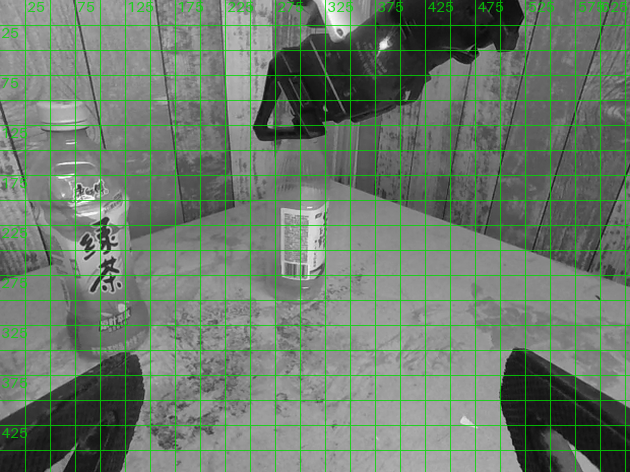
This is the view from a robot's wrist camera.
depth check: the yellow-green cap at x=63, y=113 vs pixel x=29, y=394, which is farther pixel x=29, y=394
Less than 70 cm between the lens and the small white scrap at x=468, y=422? yes
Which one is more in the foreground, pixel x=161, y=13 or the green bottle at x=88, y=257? green bottle at x=88, y=257
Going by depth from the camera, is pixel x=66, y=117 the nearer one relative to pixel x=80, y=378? no
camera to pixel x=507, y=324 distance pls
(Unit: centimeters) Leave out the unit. 42.5
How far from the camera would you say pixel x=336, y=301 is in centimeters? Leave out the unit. 45.0
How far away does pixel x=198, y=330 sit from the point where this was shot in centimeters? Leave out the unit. 39.8
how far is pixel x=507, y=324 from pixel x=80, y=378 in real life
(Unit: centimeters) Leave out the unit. 43.6
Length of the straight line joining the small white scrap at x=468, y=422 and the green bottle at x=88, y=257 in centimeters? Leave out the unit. 32.8
